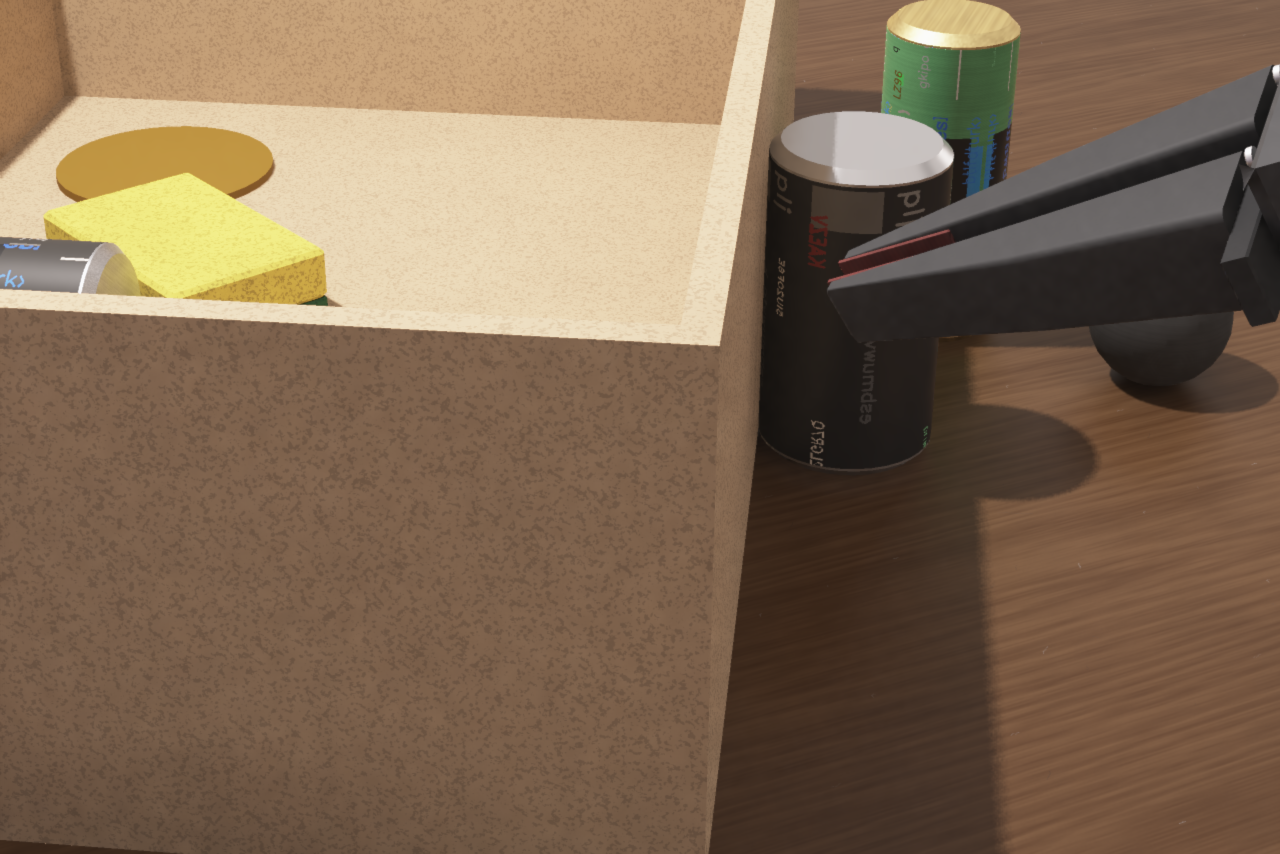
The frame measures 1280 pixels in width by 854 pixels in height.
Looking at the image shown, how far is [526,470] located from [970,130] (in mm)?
374

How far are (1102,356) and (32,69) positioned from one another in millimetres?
573

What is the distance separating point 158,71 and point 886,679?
618 mm

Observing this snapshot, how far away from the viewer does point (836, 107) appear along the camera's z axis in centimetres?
113.8

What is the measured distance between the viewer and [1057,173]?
1.618ft

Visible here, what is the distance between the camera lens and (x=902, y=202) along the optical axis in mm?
738

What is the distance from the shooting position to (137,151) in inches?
41.57

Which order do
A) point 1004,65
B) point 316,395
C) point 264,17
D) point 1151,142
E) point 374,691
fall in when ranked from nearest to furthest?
point 1151,142, point 316,395, point 374,691, point 1004,65, point 264,17

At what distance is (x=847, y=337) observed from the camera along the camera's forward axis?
2.498ft

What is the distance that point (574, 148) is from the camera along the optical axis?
3.526ft

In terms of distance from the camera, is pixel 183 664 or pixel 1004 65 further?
pixel 1004 65

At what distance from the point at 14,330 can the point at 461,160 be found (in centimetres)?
54.8

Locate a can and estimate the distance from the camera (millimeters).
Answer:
(804, 338), 768 millimeters

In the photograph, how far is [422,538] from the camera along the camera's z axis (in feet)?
1.78

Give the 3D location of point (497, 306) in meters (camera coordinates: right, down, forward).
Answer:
(-0.061, -0.052, 0.912)

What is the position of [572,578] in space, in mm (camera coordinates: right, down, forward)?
(-17, 39, 544)

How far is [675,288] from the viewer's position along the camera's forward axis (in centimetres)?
92.9

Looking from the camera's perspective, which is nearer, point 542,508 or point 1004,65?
point 542,508

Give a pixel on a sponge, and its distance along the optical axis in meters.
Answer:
[197, 244], 0.897 meters
